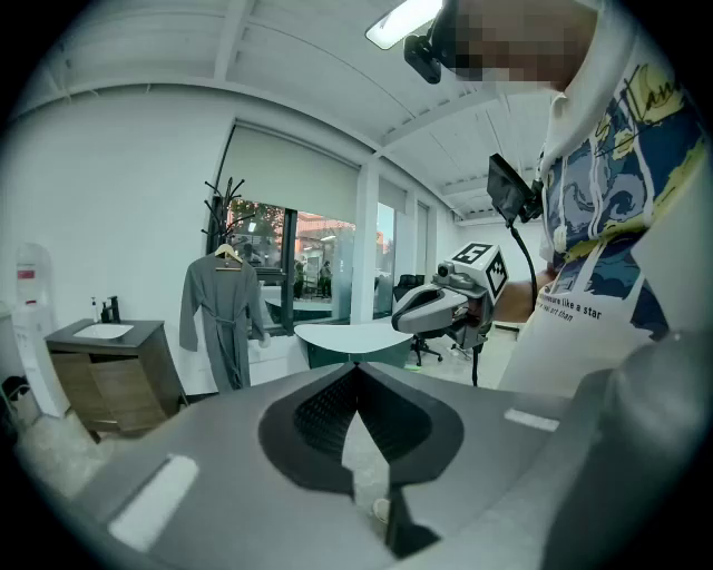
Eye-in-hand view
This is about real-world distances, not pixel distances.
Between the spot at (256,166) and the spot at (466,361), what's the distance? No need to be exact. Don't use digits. Three hundred twenty-one centimetres.
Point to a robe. (225,317)
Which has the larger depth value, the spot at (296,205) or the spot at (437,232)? The spot at (437,232).
